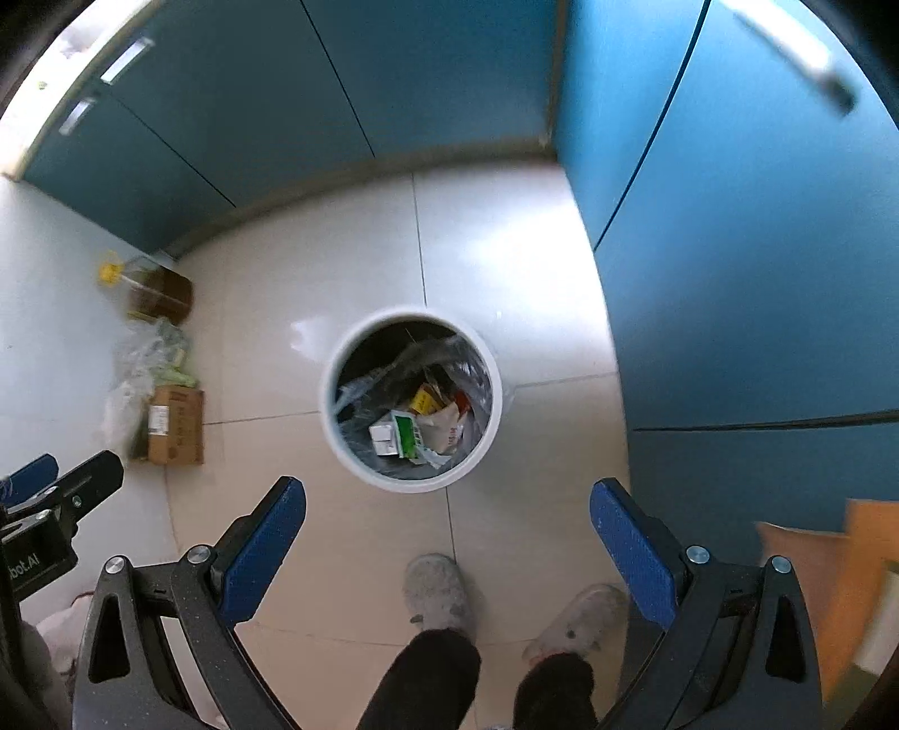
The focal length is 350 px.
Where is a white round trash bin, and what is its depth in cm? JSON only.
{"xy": [382, 338], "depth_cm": 50.0}
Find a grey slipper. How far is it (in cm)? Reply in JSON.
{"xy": [435, 597], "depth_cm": 57.8}
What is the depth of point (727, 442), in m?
0.259
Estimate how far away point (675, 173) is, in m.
0.263
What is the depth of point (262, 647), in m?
0.675
